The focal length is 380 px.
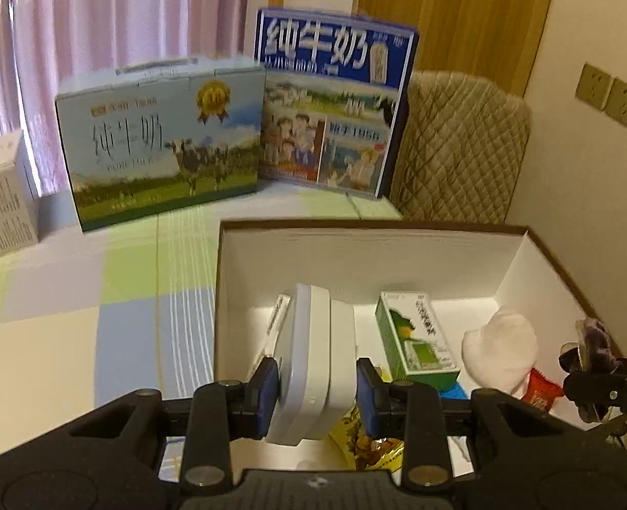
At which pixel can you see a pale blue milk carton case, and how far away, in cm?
(158, 152), 46.3 cm

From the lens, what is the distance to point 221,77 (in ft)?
1.449

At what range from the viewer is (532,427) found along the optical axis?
7.3cm

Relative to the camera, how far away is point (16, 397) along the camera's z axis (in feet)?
0.900

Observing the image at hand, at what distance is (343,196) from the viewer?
614 mm

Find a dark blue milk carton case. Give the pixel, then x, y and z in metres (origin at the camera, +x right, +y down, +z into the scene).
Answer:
[333,106], at (0.028, -0.219, 0.535)

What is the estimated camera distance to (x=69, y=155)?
0.396 meters

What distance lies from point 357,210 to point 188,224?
0.255 meters

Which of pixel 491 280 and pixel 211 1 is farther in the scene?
pixel 211 1

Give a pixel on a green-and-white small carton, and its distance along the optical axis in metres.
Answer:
(417,339), 0.353 metres

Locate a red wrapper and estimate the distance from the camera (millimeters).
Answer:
[539,390], 317 millimeters

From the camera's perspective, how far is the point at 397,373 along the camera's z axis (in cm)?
34.0

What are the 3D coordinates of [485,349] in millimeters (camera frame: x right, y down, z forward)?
(181, 97, 364)

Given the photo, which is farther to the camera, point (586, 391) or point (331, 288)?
point (331, 288)

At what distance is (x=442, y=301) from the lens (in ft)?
1.475

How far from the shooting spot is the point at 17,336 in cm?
32.7

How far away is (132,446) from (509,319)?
1.258ft

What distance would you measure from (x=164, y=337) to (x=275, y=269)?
136 millimetres

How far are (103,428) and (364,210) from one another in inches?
21.48

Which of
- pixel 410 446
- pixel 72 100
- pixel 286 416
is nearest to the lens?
pixel 410 446

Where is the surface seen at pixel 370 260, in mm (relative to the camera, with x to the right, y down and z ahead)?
(58, 6, 389)

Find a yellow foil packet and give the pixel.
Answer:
(358, 439)
